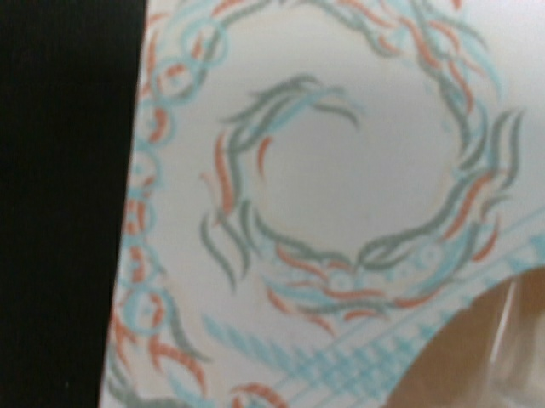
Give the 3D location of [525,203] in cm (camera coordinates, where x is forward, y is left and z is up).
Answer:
(6.4, -3.1, 0.0)

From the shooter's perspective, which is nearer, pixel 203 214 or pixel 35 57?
pixel 203 214

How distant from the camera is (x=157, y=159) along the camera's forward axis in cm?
6.7

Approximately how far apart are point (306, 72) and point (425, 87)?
1.5 centimetres

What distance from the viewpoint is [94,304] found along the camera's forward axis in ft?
0.54

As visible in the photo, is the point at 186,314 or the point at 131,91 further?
the point at 131,91

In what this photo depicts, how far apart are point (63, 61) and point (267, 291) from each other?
131 mm

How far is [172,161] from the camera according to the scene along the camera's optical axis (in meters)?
0.07

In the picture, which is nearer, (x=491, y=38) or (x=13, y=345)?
(x=491, y=38)

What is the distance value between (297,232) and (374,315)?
0.56 inches

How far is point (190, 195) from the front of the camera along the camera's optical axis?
0.217 feet

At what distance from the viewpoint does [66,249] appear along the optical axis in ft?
0.54

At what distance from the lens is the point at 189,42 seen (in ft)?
0.22

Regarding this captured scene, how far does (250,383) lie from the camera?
0.07 meters

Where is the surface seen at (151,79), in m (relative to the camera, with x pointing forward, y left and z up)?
(0.067, 0.016, 0.016)

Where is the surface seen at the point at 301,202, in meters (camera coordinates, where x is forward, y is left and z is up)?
(0.065, -0.004, 0.000)

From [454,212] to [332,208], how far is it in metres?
0.01

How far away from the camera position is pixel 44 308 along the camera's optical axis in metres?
0.16

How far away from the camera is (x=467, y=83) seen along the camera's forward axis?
0.06 m

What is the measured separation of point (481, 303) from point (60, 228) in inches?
5.36

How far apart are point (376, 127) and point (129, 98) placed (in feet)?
0.39
